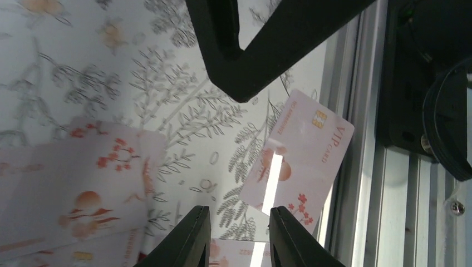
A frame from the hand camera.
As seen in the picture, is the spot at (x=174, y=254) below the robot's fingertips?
Yes

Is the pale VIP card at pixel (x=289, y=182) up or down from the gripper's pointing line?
Down

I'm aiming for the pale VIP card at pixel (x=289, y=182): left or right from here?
Right

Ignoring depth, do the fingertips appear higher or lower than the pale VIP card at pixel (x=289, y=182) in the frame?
Lower

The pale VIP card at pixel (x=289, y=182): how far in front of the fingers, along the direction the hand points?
Approximately 0.056 meters

